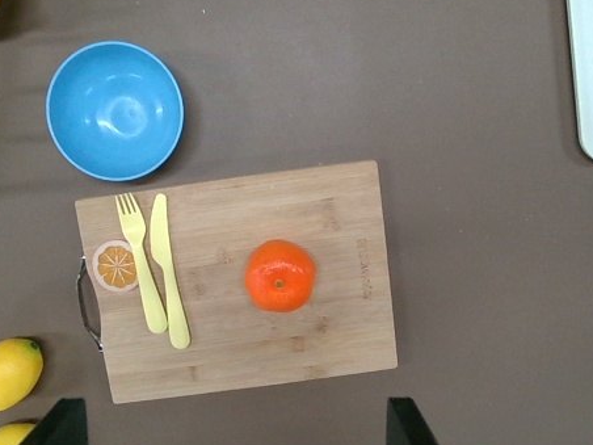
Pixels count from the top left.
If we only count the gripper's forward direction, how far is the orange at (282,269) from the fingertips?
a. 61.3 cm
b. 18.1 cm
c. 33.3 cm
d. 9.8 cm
c. 33.3 cm

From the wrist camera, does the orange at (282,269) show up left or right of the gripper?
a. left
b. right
b. right

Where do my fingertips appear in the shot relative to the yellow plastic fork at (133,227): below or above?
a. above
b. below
b. below

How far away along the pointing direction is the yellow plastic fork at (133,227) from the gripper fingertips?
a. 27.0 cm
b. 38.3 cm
b. 38.3 cm

